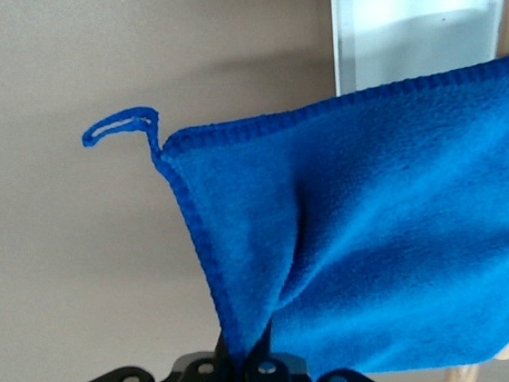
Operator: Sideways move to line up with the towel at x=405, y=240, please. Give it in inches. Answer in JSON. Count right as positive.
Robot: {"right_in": 2.3}
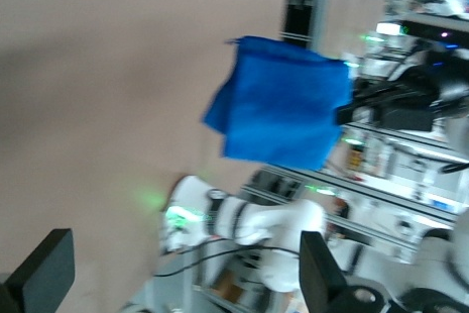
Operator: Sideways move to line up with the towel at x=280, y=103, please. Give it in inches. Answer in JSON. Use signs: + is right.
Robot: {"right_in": 3.7}
